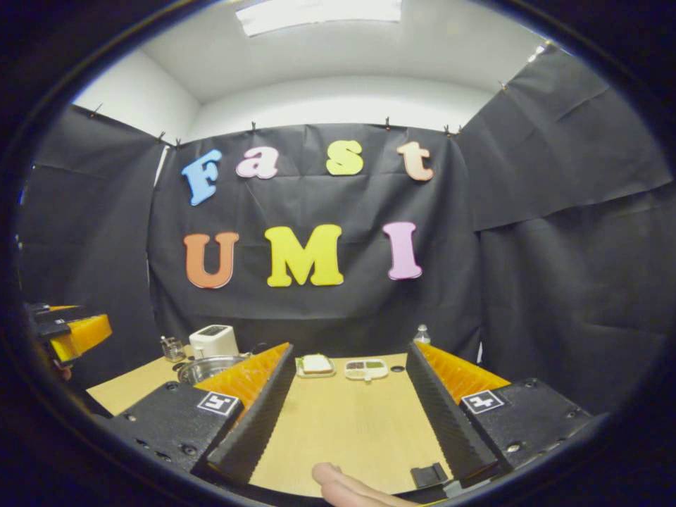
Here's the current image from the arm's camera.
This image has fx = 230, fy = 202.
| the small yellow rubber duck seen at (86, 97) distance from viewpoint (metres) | No small yellow rubber duck visible. |
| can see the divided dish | Yep. |
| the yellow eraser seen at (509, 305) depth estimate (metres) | Can't see any yellow eraser. |
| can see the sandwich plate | Yep. |
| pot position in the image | (205, 367) |
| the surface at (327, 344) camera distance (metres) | 1.00 |
